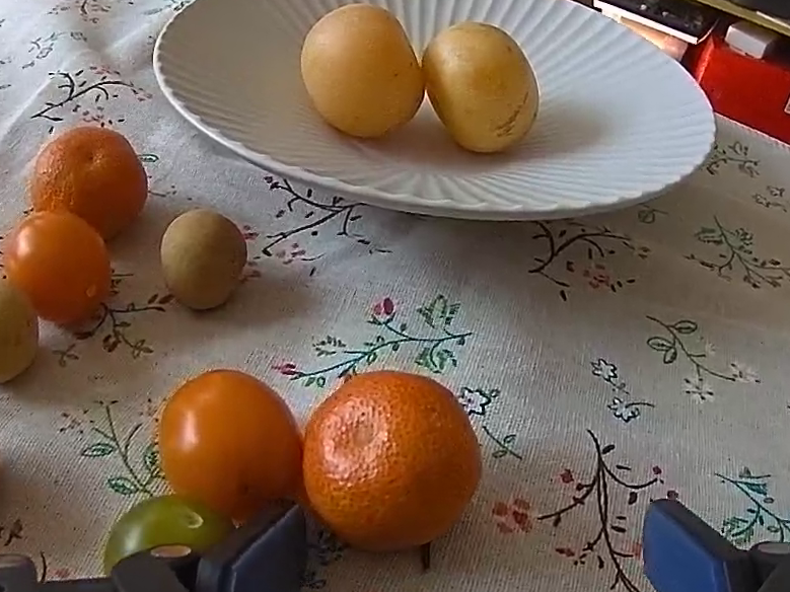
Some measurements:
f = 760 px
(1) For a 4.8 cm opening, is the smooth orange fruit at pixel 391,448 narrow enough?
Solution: yes
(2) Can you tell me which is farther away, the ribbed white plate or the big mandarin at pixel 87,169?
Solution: It's the ribbed white plate.
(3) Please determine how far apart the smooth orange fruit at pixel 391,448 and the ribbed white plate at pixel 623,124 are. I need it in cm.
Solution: Approximately 18.5 cm.
